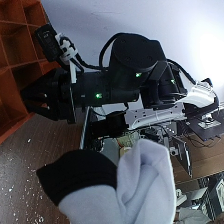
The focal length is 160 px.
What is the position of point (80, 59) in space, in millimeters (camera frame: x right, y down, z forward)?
(-45, -75, 214)

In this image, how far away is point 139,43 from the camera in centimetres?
17.7

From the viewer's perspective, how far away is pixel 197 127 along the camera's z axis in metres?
0.82

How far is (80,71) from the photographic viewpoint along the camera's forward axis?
22.7 cm

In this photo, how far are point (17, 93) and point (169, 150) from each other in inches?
34.57

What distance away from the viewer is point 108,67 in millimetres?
204

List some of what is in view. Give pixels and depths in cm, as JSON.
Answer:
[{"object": "underwear", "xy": [145, 186], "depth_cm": 7.8}]

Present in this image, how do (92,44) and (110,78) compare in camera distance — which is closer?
(110,78)

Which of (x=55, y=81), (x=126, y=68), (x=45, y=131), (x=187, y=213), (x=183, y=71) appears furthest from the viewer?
(x=187, y=213)

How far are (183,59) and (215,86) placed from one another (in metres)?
0.25

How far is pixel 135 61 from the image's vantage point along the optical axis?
17.1 centimetres

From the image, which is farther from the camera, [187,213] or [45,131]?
[187,213]

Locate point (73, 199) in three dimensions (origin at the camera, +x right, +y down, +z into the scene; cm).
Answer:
(-1.9, 4.3, 6.8)

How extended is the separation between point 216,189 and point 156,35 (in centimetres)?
538.6

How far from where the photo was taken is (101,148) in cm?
63.7

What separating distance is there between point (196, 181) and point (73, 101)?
144.81 inches

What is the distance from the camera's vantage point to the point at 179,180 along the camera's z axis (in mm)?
2778

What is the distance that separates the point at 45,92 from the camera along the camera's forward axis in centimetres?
21.1
